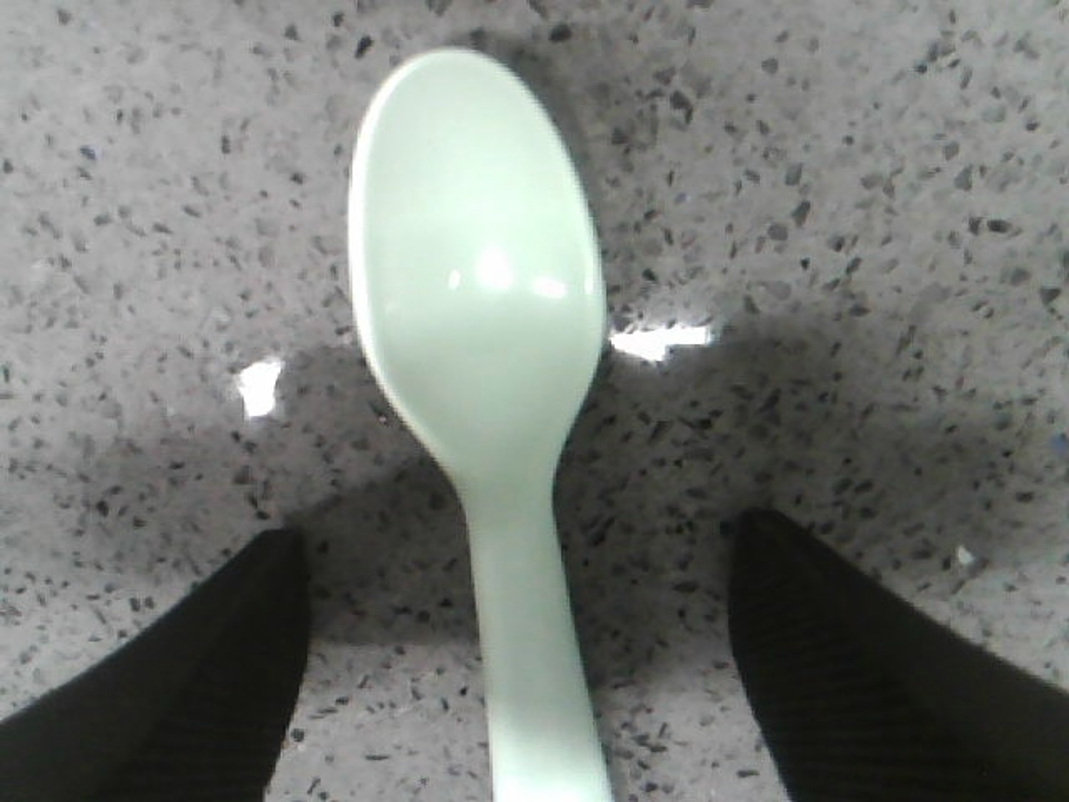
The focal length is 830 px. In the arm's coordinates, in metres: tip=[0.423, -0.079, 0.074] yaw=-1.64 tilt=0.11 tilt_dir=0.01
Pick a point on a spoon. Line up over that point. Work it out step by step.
Spoon: pixel (473, 243)
Spot straight below the gripper: (517, 571)
Gap right in the image ~ -0.006 m
Gap up in the image ~ 0.049 m
Image right, in the arm's axes = (cos(yaw), sin(yaw)) = (cos(-1.64), sin(-1.64)) = (-0.069, -0.998)
Image up, in the arm's axes = (-sin(yaw), cos(yaw)) = (0.998, -0.069)
Move = gap right * image right + gap up * image up = -0.006 * (-0.069, -0.998) + 0.049 * (0.998, -0.069) = (0.049, 0.003) m
Target = tip + move = (0.423, -0.079) + (0.049, 0.003) = (0.472, -0.076) m
Distance to move = sqrt(0.049**2 + 0.003**2) = 0.049 m
Lined up before the move (within 0.02 m)? 0.049 >= 0.02, so no
